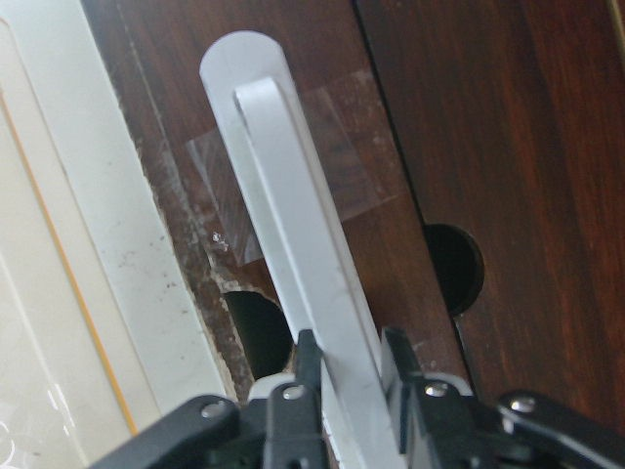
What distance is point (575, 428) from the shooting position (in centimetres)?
9.5

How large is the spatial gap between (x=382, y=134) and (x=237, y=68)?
0.058 meters

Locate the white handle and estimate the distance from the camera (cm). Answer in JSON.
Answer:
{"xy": [284, 195], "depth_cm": 14.2}

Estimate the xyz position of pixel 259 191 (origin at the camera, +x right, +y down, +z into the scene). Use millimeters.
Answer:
(-21, -14, 157)

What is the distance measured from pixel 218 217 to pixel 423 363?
0.326 feet

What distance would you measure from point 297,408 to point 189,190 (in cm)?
9.6

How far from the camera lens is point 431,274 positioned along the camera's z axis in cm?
18.1

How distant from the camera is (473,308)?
0.184 meters

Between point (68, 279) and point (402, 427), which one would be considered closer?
point (402, 427)

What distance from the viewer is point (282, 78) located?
0.156 metres

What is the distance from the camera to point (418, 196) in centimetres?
17.8

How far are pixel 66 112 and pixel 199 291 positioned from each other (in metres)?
0.081

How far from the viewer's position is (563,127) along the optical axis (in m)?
0.181

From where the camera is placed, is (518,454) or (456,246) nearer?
(518,454)

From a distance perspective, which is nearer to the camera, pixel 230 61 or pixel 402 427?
pixel 402 427

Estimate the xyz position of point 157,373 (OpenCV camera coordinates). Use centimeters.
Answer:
(-6.3, 5.5, 17.7)

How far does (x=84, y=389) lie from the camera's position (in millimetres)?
176

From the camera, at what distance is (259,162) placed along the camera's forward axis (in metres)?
0.142
